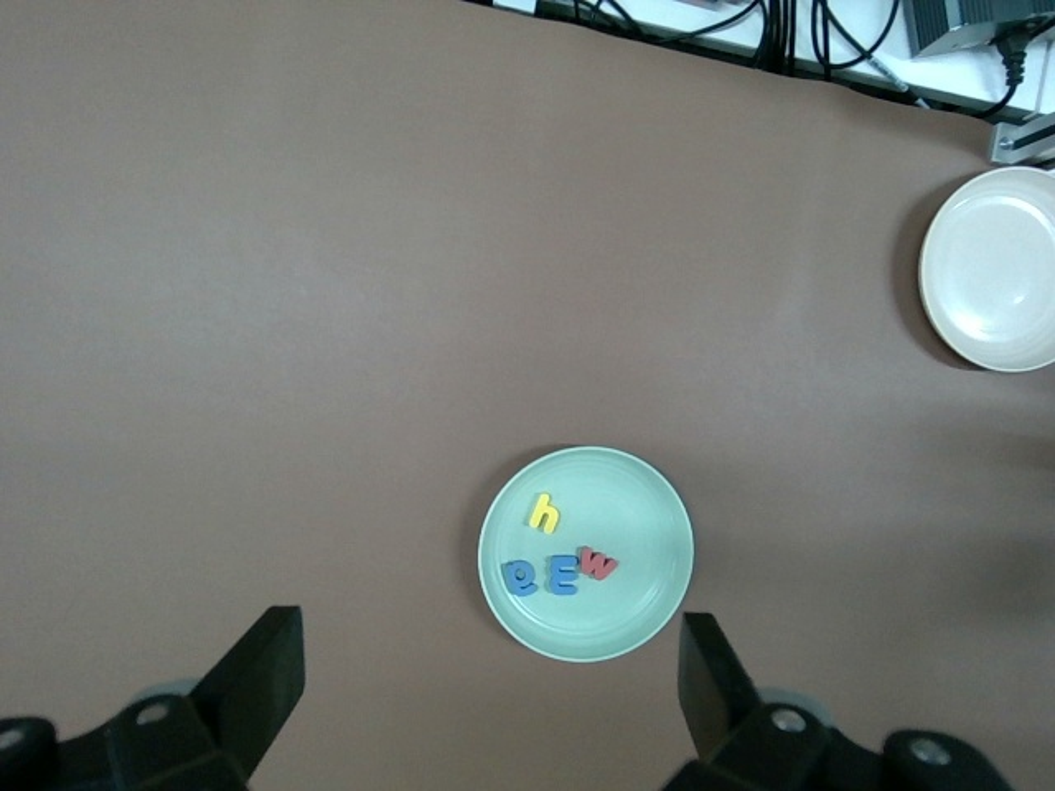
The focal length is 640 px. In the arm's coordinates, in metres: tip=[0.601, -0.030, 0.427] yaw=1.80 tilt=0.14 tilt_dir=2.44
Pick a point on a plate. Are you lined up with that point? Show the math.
Plate: at (584, 561)
Going straight down, the gripper lands at: (472, 467)
Offset right in the image ≈ 0.102 m
Offset up in the image ≈ -0.090 m
Image right, in the arm's axes = (cos(yaw), sin(yaw)) = (cos(1.80), sin(1.80)) = (-0.227, 0.974)
Image up, in the arm's axes = (-sin(yaw), cos(yaw)) = (-0.974, -0.227)
Move = offset right * image right + offset up * image up = 0.102 * (-0.227, 0.974) + (-0.090) * (-0.974, -0.227) = (0.065, 0.120) m
Target = tip + move = (0.601, -0.030) + (0.065, 0.120) = (0.666, 0.090) m
Distance to move = sqrt(0.065^2 + 0.120^2) = 0.136 m
Lined up (within 0.02 m)? 0.136 >= 0.02, so no
